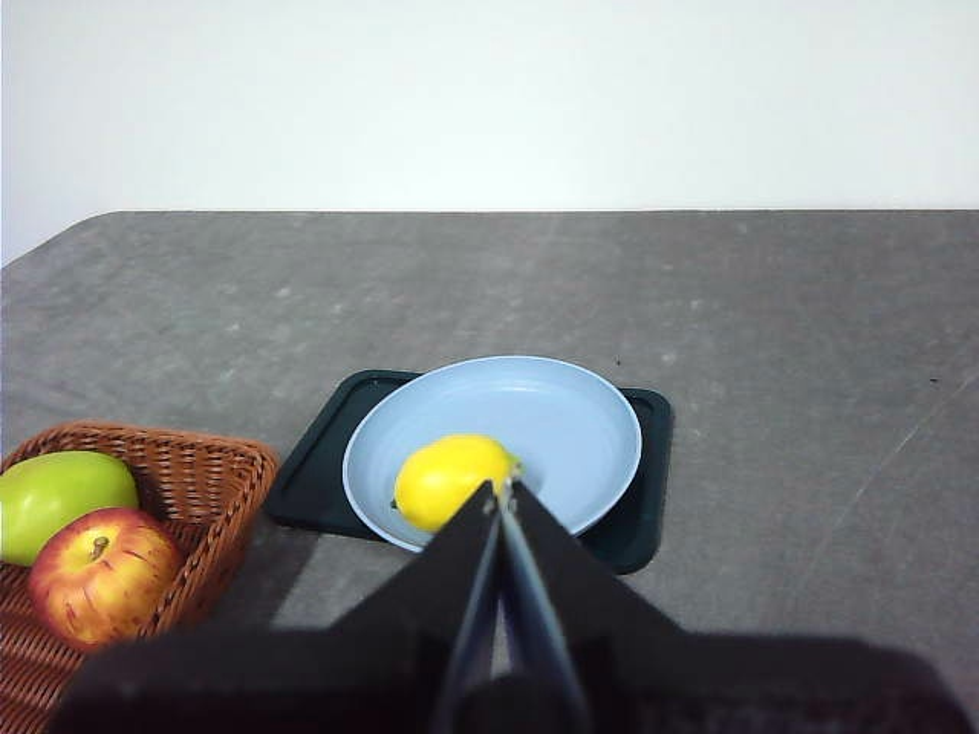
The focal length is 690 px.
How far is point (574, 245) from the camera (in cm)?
74.3
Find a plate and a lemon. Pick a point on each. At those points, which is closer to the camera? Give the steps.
Plate: pixel (559, 422), depth ≈ 50.0 cm
Lemon: pixel (447, 474), depth ≈ 40.4 cm
Comparison: 40.4 < 50.0
Answer: lemon
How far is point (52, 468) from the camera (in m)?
0.419
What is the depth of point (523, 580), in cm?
9.9
